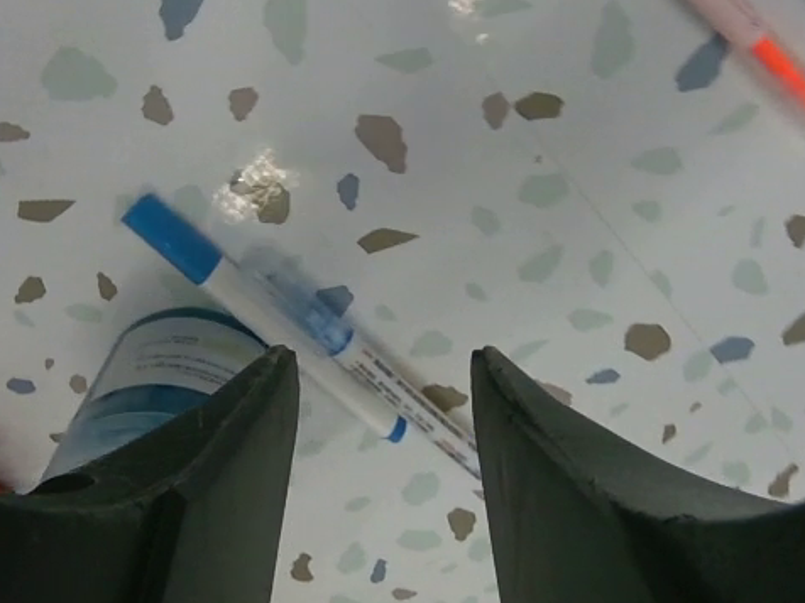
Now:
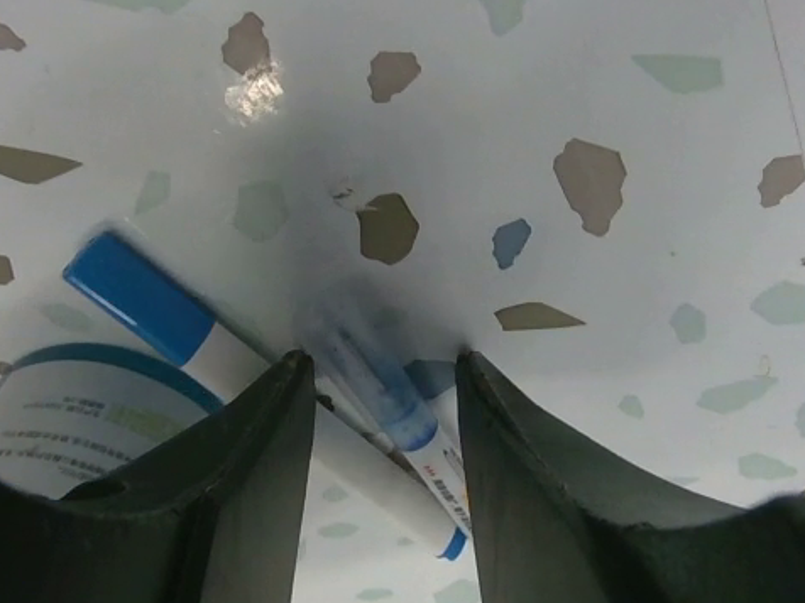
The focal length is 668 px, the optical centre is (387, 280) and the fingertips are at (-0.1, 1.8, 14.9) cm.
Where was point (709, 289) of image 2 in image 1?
[486, 193]
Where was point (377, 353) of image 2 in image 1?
[295, 289]
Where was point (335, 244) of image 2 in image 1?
[242, 218]
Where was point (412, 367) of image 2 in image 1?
[320, 294]
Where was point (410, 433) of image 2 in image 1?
[331, 339]
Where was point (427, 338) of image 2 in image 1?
[322, 271]
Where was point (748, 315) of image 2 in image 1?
[520, 204]
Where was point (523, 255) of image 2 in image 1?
[360, 197]
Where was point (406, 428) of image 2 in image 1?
[328, 335]
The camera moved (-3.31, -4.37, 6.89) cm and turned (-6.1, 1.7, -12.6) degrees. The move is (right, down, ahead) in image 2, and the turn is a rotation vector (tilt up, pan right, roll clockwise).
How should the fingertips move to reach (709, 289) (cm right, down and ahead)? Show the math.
Match in image 1: (486, 193)
Lens distortion: small
Corrected for the turn = (486, 193) rotated by (6.1, -1.7, 12.6) degrees = (492, 143)
Disparity in x = 492 - 709 = -217 px
Pixels from centre = 492 - 387 = 105 px
Depth = (focal length * move right - pixels from centre * move ahead) / disparity = (668 * (-3.31) - 105 * 6.89) / (-217) = (-2211.08 - 723.45) / (-217) = -2934.53 / (-217) = 13.5 cm
Right of the camera = (x - centre x) * depth / focal length = (709 - 387) * 13.5 / 668 = 6.5 cm
Down from the camera = (y - centre y) * depth / focal length = (289 - 280) * 13.5 / 668 = 0.2 cm
Offset = (right, down, depth) - fingertips = (6.5, 0.2, 13.5) - (-0.1, 1.8, 14.9) = (6.6, -1.6, -1.4) cm
Between the fingers? no
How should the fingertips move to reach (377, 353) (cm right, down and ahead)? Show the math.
Match in image 1: (295, 289)
Lens distortion: small
Corrected for the turn = (295, 289) rotated by (6.1, -1.7, 12.6) degrees = (282, 195)
Disparity in y = 195 - 353 = -158 px
Pixels from centre = 195 - 280 = -85 px
Depth = (focal length * move down - pixels from centre * move ahead) / disparity = (668 * (-4.37) - (-85) * 6.89) / (-158) = (-2919.16 - (-585.65)) / (-158) = -2333.51 / (-158) = 14.8 cm
Right of the camera = (x - centre x) * depth / focal length = (377 - 387) * 14.8 / 668 = -0.2 cm
Down from the camera = (y - centre y) * depth / focal length = (353 - 280) * 14.8 / 668 = 1.6 cm
Offset = (right, down, depth) - fingertips = (-0.2, 1.6, 14.8) - (-0.1, 1.8, 14.9) = (-0.1, -0.2, -0.1) cm
Between the fingers? yes
